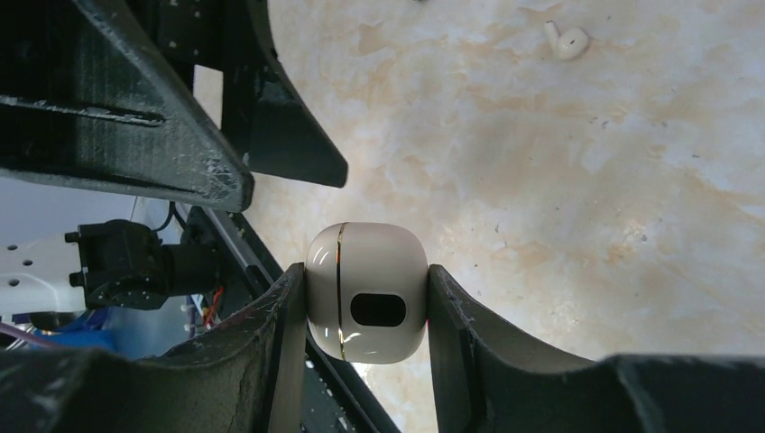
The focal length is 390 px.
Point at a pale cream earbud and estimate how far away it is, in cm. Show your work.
Position in the image: (569, 42)
Edges: (548, 37), (585, 47)
Span in pixels = √((585 − 548)² + (47 − 37)²) = 38 px
Actual span ≈ 2.3 cm
Distance = focal length × actual span ÷ span in pixels = 390 × 2.3 ÷ 38 = 23.6 cm
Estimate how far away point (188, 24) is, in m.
0.18
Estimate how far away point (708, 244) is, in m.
0.19
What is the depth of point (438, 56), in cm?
29.6
